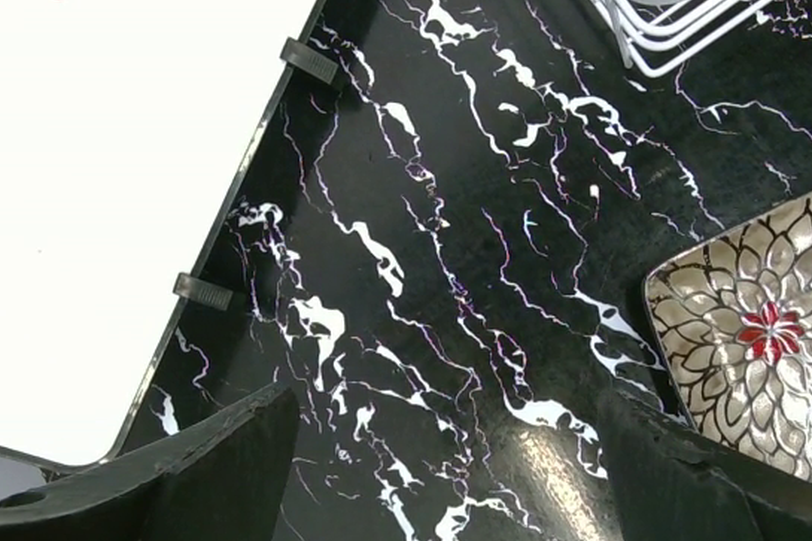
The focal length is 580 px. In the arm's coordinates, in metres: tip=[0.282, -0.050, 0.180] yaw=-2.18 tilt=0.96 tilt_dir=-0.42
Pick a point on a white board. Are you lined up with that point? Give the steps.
White board: pixel (127, 81)
Going straight down, the gripper lands at: (535, 382)
Offset right in the image ≈ -0.208 m
Offset up in the image ≈ 0.160 m
Image right, in the arm's axes = (cos(yaw), sin(yaw)) = (cos(-2.18), sin(-2.18)) = (-0.572, -0.820)
Image up, in the arm's axes = (-sin(yaw), cos(yaw)) = (0.820, -0.572)
Move = offset right × image right + offset up × image up = -0.208 × (-0.572, -0.820) + 0.160 × (0.820, -0.572) = (0.250, 0.079) m
Goal = tip + move = (0.282, -0.050) + (0.250, 0.079) = (0.532, 0.029) m
Distance to move = √(0.250² + 0.079²) = 0.262 m
Lined up (within 0.02 m)? 0.262 ≥ 0.02, so no
